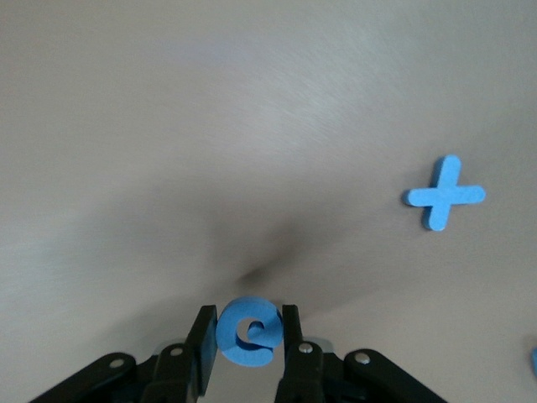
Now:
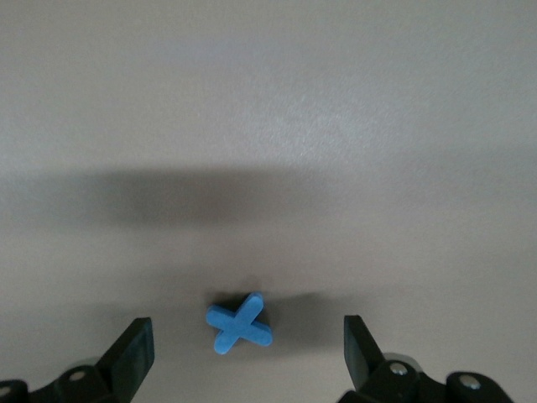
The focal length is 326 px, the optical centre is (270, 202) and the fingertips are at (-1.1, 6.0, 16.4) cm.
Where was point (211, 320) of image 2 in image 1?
[415, 199]
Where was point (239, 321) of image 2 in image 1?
[444, 188]
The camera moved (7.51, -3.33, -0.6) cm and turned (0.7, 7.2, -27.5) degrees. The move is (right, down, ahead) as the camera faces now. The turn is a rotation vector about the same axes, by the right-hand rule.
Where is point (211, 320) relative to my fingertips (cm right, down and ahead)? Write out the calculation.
Same point in image 1: (415, 199)
Lens distortion: small
Without the rotation = (415, 199) rotated by (-0.7, -7.2, 27.5) degrees = (355, 258)
Shift in x = 355 - 211 = 144 px
Pixels from centre = 355 - 270 = 85 px
Depth = (focal length * move right - pixels from centre * move ahead) / shift = (326 * 7.51 - 85 * (-0.6)) / 144 = (2448.26 - (-51)) / 144 = 2499.26 / 144 = 17.4 cm
Right of the camera = (x - centre x) * depth / focal length = (211 - 270) * 17.4 / 326 = -3.1 cm
Down from the camera = (y - centre y) * depth / focal length = (320 - 202) * 17.4 / 326 = 6.3 cm
Offset = (right, down, depth) - fingertips = (-3.1, 6.3, 17.4) - (-1.1, 6.0, 16.4) = (-2.0, 0.3, 1.0) cm
Is that point where the fingertips would close? maybe
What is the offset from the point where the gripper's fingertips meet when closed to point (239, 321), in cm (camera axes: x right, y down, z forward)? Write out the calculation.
Same point in image 1: (444, 188)
Lens distortion: small
Without the rotation = (444, 188) rotated by (-0.7, -7.2, 27.5) degrees = (383, 261)
Shift in x = 383 - 239 = 144 px
Pixels from centre = 383 - 270 = 113 px
Depth = (focal length * move right - pixels from centre * move ahead) / shift = (326 * 7.51 - 113 * (-0.6)) / 144 = (2448.26 - (-67.8)) / 144 = 2516.06 / 144 = 17.5 cm
Right of the camera = (x - centre x) * depth / focal length = (239 - 270) * 17.5 / 326 = -1.7 cm
Down from the camera = (y - centre y) * depth / focal length = (321 - 202) * 17.5 / 326 = 6.4 cm
Offset = (right, down, depth) - fingertips = (-1.7, 6.4, 17.5) - (-1.1, 6.0, 16.4) = (-0.6, 0.4, 1.1) cm
Is that point where the fingertips would close? maybe
